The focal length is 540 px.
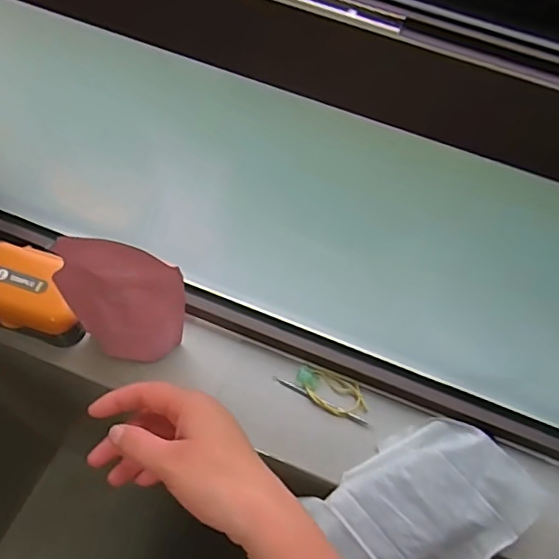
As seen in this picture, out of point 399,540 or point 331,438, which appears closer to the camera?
point 399,540

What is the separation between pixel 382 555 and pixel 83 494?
1106 millimetres

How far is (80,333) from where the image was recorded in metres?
0.569

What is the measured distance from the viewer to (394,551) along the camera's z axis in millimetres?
485

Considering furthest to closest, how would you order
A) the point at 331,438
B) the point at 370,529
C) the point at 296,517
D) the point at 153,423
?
the point at 331,438 → the point at 370,529 → the point at 153,423 → the point at 296,517

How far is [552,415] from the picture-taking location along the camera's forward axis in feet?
1.881

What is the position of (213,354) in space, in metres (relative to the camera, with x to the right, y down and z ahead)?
(-0.070, 0.080, 0.575)

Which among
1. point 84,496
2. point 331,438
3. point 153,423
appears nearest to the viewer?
point 153,423

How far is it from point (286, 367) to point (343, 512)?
0.152 meters

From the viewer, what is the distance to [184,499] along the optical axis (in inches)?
13.26

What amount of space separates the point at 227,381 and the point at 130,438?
20.9cm

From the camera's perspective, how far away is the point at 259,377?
1.864 ft

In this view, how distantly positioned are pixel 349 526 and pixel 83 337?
32.6 centimetres

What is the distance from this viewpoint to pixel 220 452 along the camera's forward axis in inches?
13.56

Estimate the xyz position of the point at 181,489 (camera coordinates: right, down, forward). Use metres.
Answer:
(-0.061, 0.131, 0.338)

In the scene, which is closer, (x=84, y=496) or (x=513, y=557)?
(x=513, y=557)

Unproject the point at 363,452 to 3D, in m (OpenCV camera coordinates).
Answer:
(0.083, 0.172, 0.538)

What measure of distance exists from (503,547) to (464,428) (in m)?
0.109

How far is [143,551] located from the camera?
4.289 ft

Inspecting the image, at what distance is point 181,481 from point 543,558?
37.3cm

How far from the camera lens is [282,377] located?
566 millimetres

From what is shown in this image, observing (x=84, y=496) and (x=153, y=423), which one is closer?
(x=153, y=423)

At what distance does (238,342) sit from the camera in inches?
23.10
